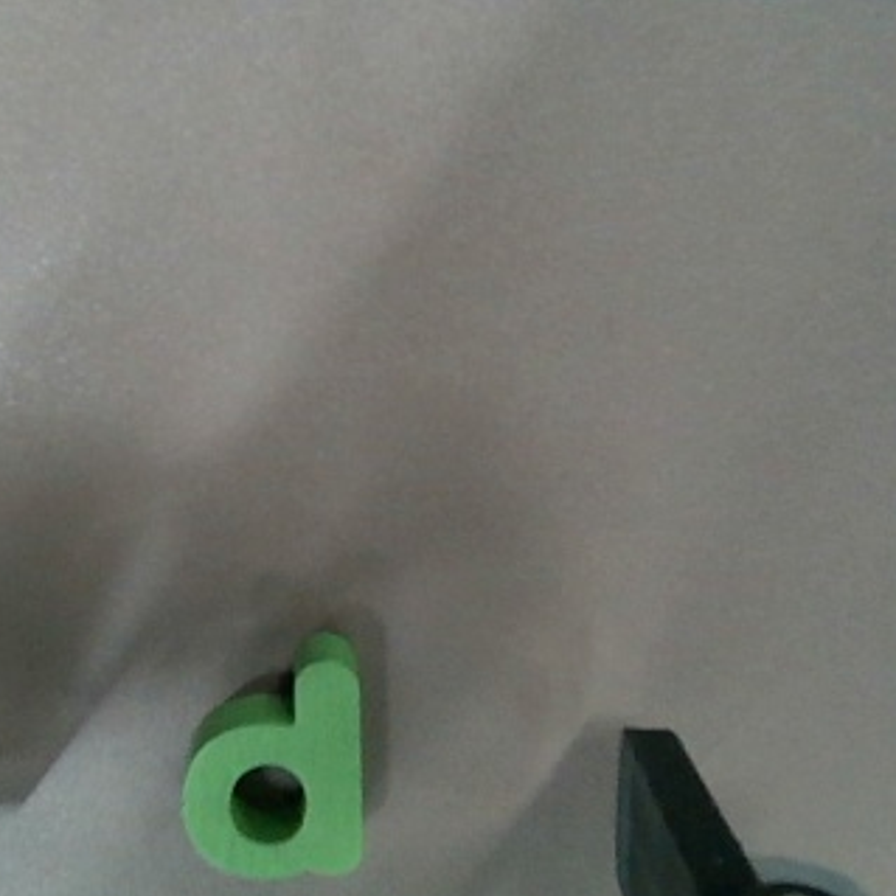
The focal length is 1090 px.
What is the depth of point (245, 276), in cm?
13.6
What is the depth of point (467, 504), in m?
0.14
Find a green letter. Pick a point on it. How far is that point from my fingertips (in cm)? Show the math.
Where the fingertips would meet: pixel (300, 780), depth ~ 16.4 cm
Green letter: pixel (262, 748), depth ~ 14.3 cm
Ahead = object depth - fingertip depth = 14.3 - 16.4 = -2.1 cm
Right of the fingertips ~ -0.4 cm
Down from the fingertips ~ -1.2 cm
Straight-line distance = sqrt(ahead**2 + right**2 + down**2) = sqrt((-2.1)**2 + (-0.4)**2 + (-1.2)**2) = 2.5 cm
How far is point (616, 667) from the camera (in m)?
0.15
